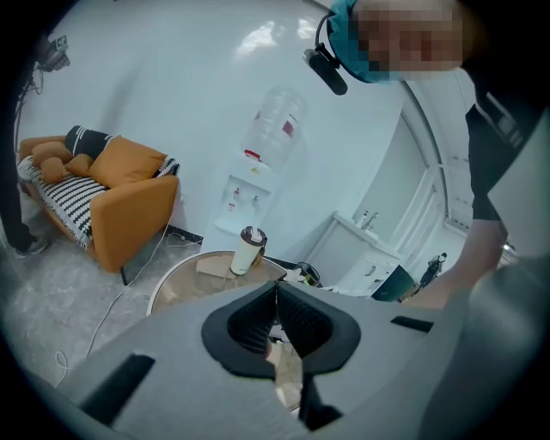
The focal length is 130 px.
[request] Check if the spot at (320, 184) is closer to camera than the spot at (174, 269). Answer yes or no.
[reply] no
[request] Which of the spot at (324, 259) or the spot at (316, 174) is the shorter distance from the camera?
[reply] spot at (316, 174)
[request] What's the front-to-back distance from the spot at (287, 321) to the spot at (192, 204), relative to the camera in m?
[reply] 0.87
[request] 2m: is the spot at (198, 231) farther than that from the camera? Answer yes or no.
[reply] no
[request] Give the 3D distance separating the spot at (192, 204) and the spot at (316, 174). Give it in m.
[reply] 1.05
